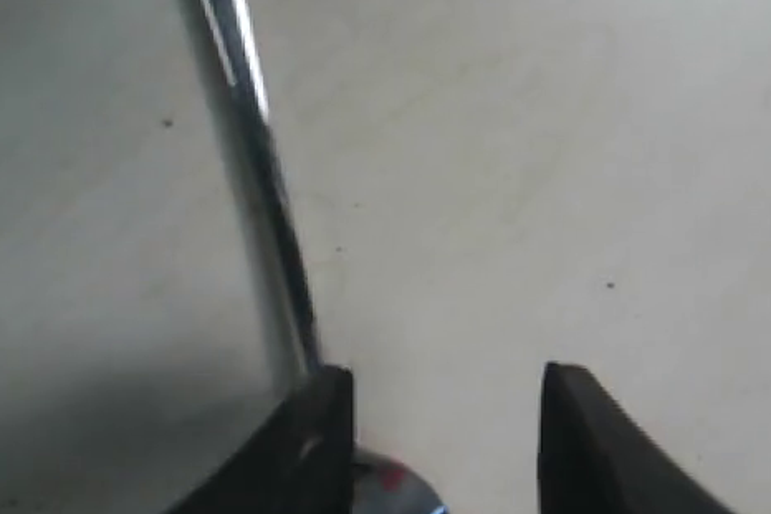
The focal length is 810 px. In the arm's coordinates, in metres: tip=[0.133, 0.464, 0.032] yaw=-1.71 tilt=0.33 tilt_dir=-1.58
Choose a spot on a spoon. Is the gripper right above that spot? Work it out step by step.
Spoon: pixel (250, 109)
Where the gripper would land: (384, 316)
Error right in the picture ≈ -0.023 m
Error up in the picture ≈ 0.041 m
Picture right, in the arm's axes = (cos(yaw), sin(yaw)) = (cos(-1.71), sin(-1.71)) = (-0.139, -0.990)
Picture up, in the arm's axes = (-sin(yaw), cos(yaw)) = (0.990, -0.139)
Move = error right × picture right + error up × picture up = -0.023 × (-0.139, -0.990) + 0.041 × (0.990, -0.139) = (0.044, 0.017) m
Goal = tip + move = (0.133, 0.464) + (0.044, 0.017) = (0.177, 0.481) m
Distance to move = √(0.044² + 0.017²) = 0.047 m
Lined up (within 0.02 m)? 0.047 ≥ 0.02, so no
